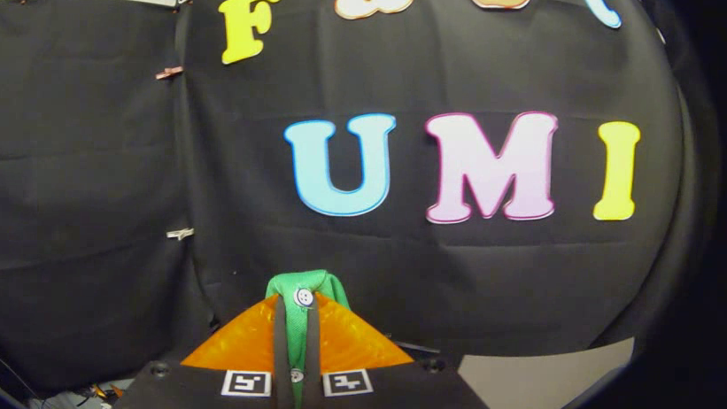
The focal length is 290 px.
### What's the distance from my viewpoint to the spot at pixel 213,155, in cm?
Roughly 91.6 cm from the viewpoint.

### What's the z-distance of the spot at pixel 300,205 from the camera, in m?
0.858 m, roughly.

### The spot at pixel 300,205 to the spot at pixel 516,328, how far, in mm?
827 mm

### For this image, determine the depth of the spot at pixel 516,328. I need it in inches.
28.8 in or so.

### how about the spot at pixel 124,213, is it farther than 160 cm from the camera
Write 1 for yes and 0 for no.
0

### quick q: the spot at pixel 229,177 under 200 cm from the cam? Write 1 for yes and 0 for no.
1

